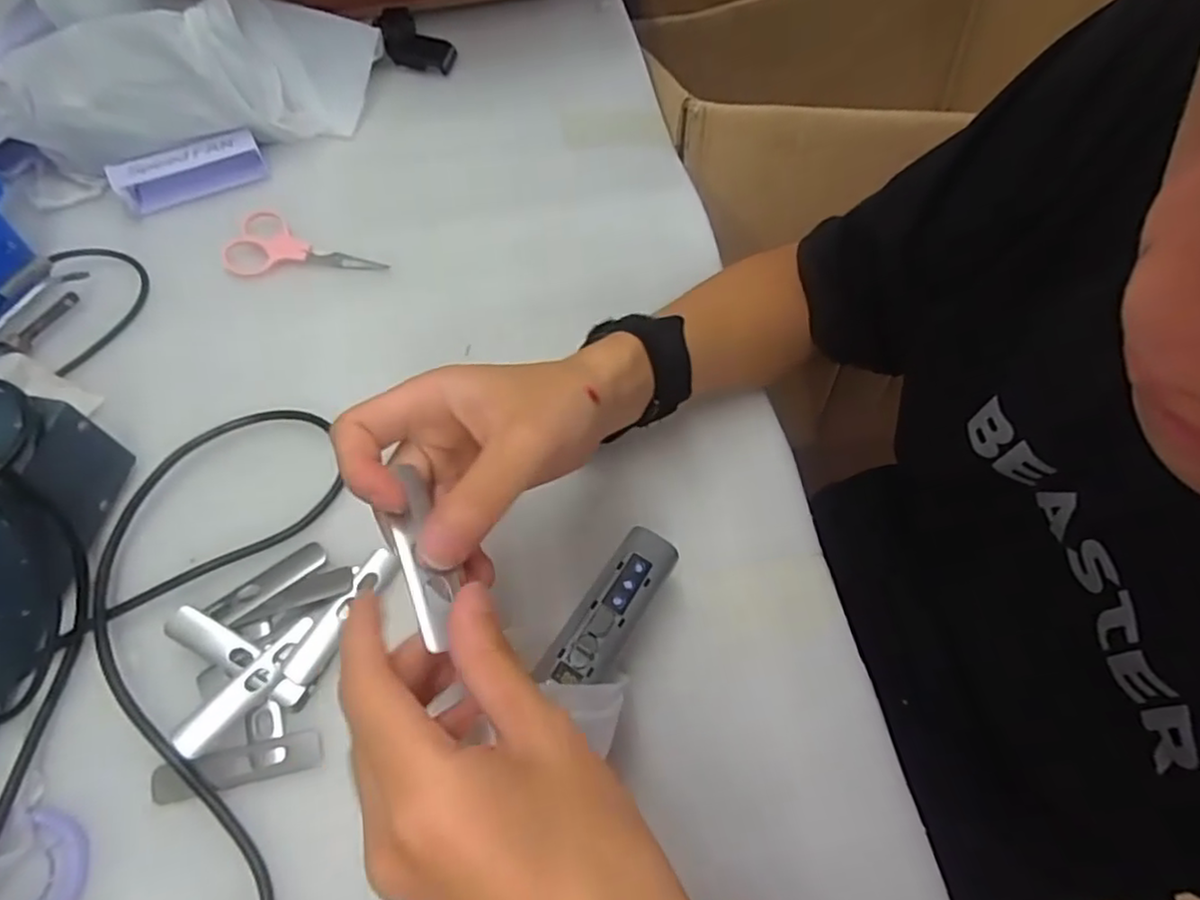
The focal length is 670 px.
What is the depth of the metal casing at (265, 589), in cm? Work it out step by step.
Endpoints: (213, 619), (324, 548)
Physical span ≈ 7.2 cm
Span in pixels = √((324 - 213)² + (619 - 548)²) = 132 px
Depth = focal length × physical span / span in pixels = 670 × 7.2 / 132 = 36.5 cm
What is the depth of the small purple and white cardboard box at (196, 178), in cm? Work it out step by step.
Endpoints: (113, 191), (260, 151)
Physical span ≈ 11.2 cm
Span in pixels = √((260 - 113)² + (191 - 151)²) = 152 px
Depth = focal length × physical span / span in pixels = 670 × 11.2 / 152 = 49.4 cm
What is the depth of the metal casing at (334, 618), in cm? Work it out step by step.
Endpoints: (390, 552), (292, 683)
Physical span ≈ 8.7 cm
Span in pixels = √((390 - 292)² + (683 - 552)²) = 164 px
Depth = focal length × physical span / span in pixels = 670 × 8.7 / 164 = 35.5 cm
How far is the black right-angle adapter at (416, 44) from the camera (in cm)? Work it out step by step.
Endpoints: (377, 18), (448, 74)
Physical span ≈ 7.7 cm
Span in pixels = √((448 - 377)² + (74 - 18)²) = 90 px
Depth = focal length × physical span / span in pixels = 670 × 7.7 / 90 = 57.3 cm
